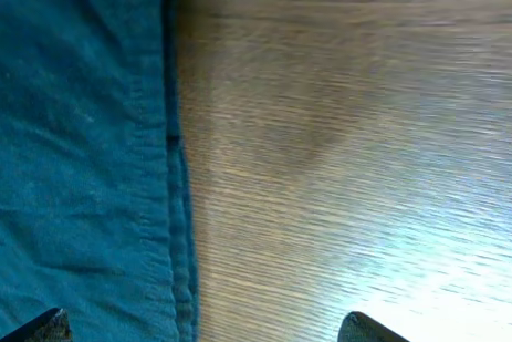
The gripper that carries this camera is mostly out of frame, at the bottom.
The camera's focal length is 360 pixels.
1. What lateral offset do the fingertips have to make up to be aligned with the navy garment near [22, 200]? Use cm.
Roughly 9.1 cm left for the navy garment near [22, 200].
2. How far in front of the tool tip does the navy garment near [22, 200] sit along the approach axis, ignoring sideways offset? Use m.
Something like 0.089 m.
